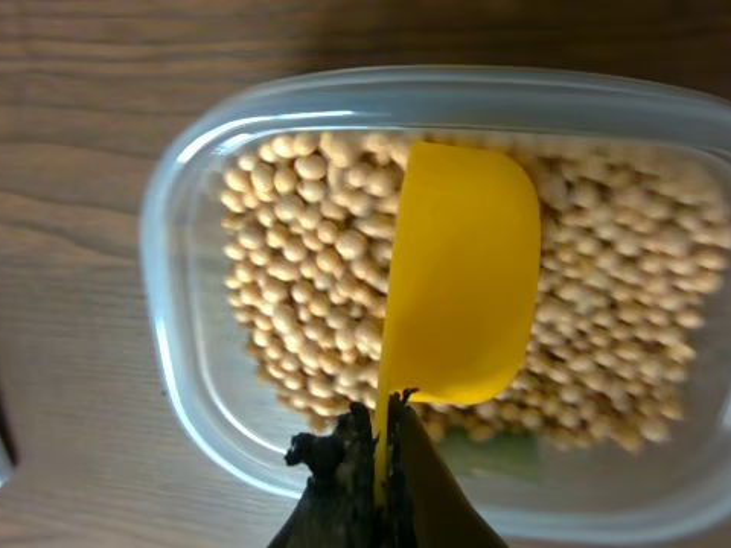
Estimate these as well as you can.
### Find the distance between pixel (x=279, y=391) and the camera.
around 15.8 cm

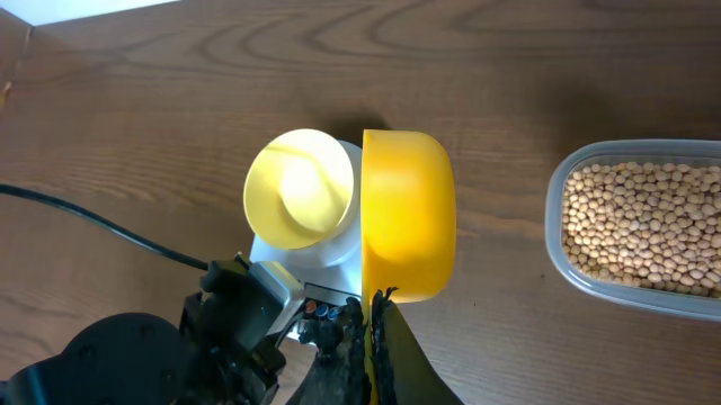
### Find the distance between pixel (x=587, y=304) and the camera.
around 31.6 cm

